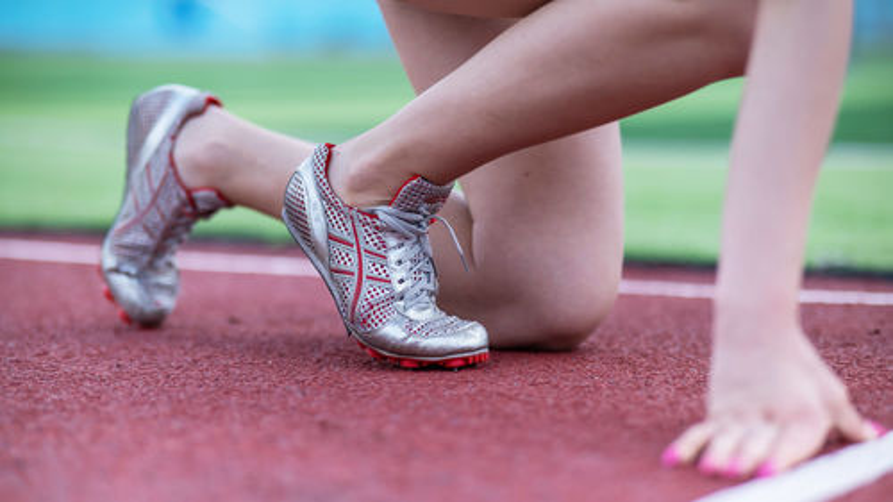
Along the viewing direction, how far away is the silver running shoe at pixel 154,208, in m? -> Roughly 1.528m from the viewpoint.
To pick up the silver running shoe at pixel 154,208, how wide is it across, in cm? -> 10.1cm or so.
